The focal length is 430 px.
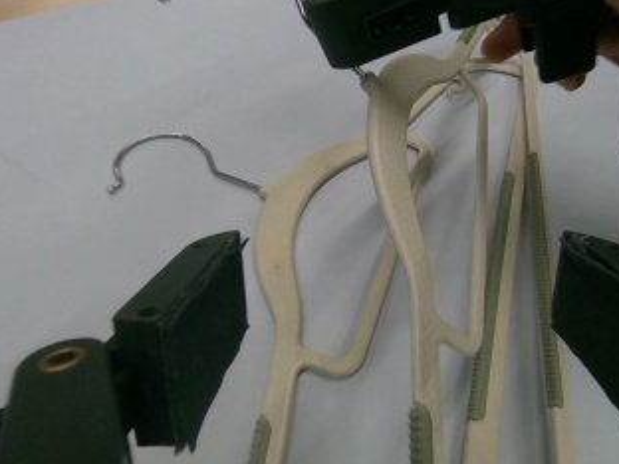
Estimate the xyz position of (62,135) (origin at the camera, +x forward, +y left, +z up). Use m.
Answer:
(0.237, 0.129, 0.051)

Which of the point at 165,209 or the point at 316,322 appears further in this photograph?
the point at 165,209

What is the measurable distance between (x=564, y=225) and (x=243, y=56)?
23.2cm

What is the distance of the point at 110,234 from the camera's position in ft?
0.658

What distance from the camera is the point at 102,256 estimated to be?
193 mm

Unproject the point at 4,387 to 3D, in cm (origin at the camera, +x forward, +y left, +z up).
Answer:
(15.8, 10.4, -5.4)

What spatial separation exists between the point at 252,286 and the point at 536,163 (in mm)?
185

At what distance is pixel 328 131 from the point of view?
257 millimetres

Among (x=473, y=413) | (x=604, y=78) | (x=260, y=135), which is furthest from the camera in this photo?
(x=604, y=78)

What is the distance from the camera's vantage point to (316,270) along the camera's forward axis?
0.196 meters

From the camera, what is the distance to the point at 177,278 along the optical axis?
7.6 centimetres

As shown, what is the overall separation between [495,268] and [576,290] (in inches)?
4.70

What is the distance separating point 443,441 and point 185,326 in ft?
0.404

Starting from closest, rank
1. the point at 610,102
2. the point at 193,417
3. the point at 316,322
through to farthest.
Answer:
1. the point at 193,417
2. the point at 316,322
3. the point at 610,102

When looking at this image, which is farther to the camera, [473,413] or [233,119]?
[233,119]

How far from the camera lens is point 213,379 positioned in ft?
0.264

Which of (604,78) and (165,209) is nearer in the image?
(165,209)

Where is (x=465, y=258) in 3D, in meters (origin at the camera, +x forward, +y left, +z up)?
(0.205, -0.077, -0.013)

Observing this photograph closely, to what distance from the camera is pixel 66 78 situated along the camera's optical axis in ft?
0.878

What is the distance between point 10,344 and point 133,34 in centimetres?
22.2

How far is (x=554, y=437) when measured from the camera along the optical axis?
0.155 meters

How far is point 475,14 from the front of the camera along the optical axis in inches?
4.64

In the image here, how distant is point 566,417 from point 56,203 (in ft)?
0.784
